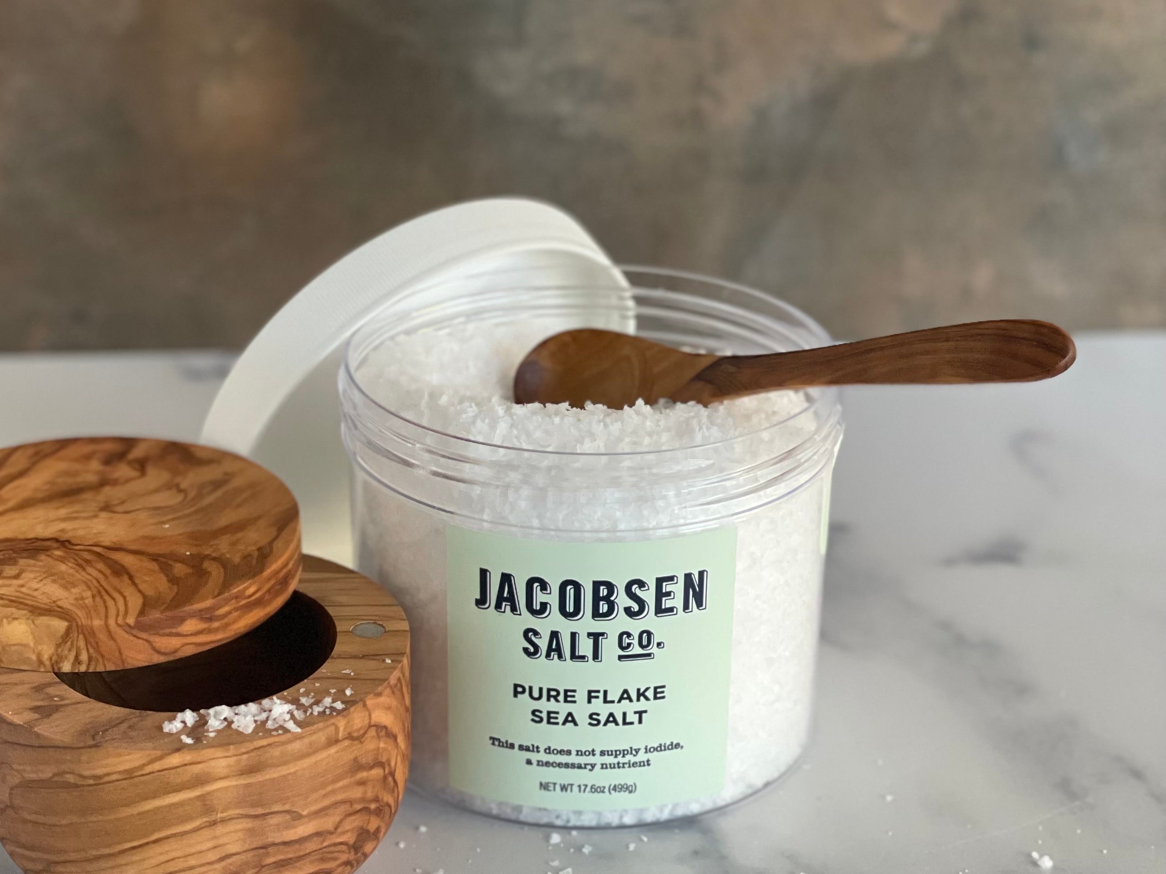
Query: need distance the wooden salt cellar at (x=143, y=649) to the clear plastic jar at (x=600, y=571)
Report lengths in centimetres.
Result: 9.9 cm.
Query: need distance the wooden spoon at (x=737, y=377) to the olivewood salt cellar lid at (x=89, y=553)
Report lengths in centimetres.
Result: 14.9 cm.
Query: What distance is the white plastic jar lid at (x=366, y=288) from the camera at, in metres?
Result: 0.603 m.
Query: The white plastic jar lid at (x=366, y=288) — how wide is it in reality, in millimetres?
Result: 98 mm.
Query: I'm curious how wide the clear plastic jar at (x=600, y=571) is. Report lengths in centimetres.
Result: 11.9 cm.
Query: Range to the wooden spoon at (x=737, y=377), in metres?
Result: 0.566 m.
